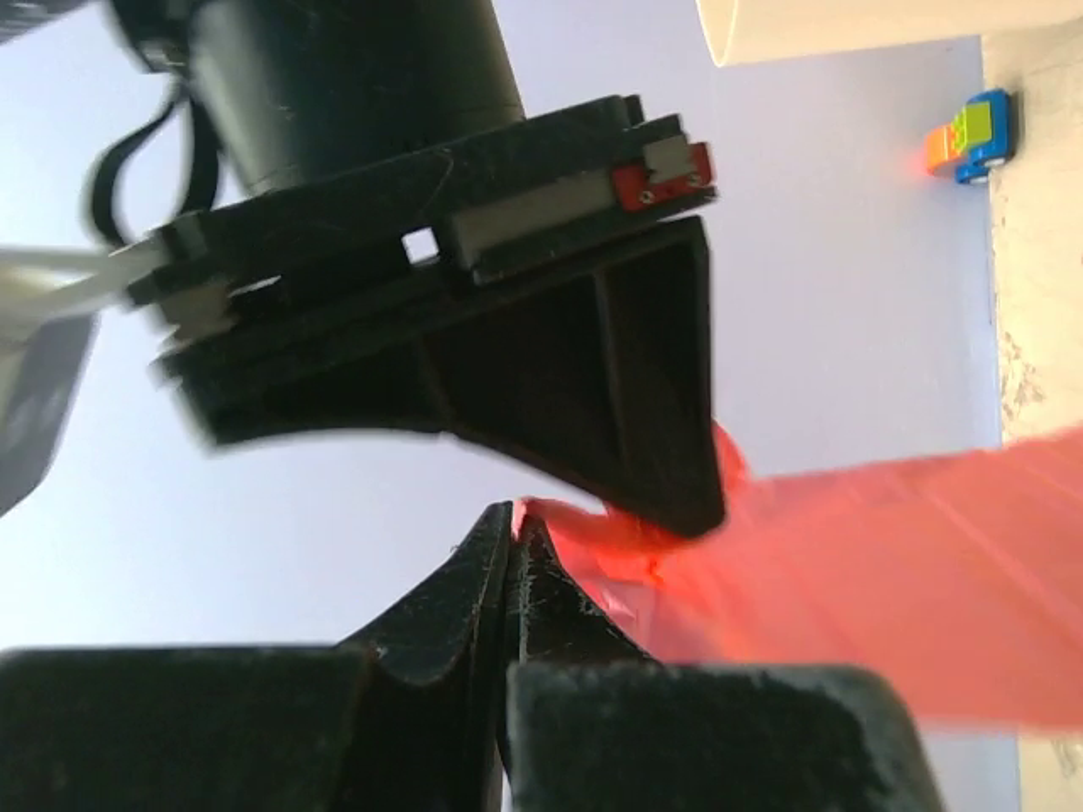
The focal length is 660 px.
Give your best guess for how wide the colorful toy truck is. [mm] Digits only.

56

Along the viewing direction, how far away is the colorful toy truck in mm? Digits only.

553

